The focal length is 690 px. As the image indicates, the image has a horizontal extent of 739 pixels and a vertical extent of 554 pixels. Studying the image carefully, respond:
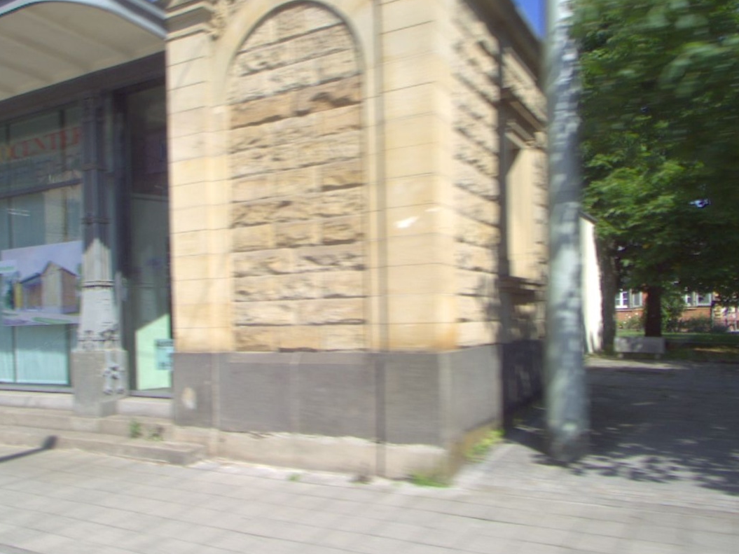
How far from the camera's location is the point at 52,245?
28.4 ft

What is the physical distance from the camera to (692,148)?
5.44 meters

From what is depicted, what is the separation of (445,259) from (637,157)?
93.4 inches

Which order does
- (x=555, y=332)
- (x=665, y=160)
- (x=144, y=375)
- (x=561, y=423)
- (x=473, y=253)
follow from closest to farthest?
1. (x=665, y=160)
2. (x=144, y=375)
3. (x=561, y=423)
4. (x=473, y=253)
5. (x=555, y=332)

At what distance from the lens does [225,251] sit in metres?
6.79

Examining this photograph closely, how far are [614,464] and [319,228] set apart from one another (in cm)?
326

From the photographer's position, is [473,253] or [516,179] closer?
[516,179]

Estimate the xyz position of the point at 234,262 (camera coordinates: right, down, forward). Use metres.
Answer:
(-1.34, -0.14, 6.75)

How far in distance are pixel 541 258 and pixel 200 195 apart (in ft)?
33.6

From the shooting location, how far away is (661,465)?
19.6 feet

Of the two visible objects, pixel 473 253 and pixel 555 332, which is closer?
pixel 473 253

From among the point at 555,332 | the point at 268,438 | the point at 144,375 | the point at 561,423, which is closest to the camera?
the point at 268,438

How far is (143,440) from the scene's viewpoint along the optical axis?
6.78 meters

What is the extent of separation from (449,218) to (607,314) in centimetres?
4334

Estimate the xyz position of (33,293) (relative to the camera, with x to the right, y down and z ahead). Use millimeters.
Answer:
(-4490, 192, 8842)

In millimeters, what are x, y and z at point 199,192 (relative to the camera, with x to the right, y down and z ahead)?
(-1729, -820, 6966)

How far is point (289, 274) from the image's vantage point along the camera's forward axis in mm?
6460

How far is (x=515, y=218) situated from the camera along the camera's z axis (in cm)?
663

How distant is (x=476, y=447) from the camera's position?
6.74 meters

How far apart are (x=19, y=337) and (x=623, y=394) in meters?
8.38

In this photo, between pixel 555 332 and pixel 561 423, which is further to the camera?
pixel 555 332

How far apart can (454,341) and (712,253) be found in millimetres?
12375

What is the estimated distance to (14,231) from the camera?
9.30 m
